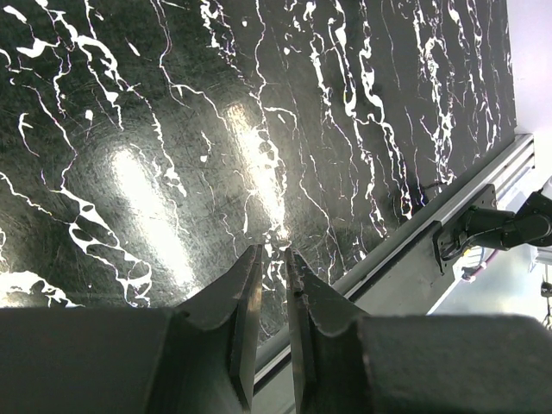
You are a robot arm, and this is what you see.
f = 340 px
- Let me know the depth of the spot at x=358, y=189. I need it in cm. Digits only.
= 40.4
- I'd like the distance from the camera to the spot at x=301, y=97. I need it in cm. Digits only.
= 34.0
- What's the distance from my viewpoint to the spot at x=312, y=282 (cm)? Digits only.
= 9.7
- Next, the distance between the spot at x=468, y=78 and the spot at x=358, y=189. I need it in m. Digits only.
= 0.303
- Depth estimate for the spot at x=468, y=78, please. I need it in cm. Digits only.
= 52.8
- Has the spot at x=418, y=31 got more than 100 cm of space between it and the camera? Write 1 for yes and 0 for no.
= 0
